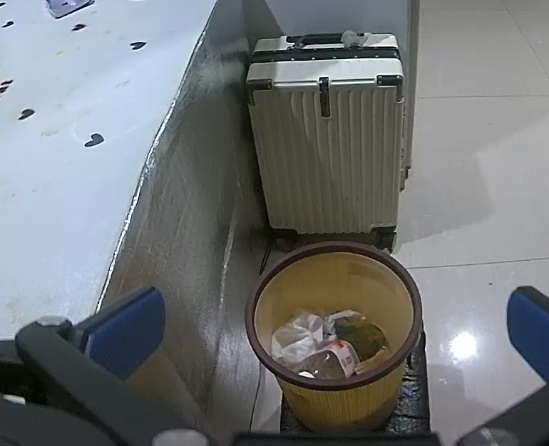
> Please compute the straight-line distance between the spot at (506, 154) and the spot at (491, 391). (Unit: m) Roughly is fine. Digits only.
0.8
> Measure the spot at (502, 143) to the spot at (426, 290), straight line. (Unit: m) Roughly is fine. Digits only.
0.7
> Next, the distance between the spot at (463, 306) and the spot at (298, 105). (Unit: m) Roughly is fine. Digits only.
0.6
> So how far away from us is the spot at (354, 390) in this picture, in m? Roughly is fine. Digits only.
0.7
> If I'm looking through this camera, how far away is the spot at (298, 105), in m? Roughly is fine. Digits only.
1.1
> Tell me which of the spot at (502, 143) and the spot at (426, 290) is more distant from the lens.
spot at (502, 143)
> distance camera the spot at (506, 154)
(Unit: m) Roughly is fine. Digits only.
1.6
